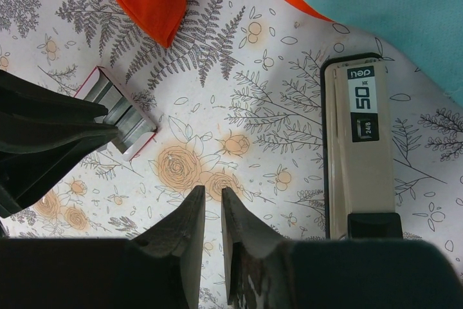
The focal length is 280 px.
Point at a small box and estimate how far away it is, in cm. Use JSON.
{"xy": [100, 90], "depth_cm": 22.8}
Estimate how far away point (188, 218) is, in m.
0.096
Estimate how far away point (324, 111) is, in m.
0.190
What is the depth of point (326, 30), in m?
0.176
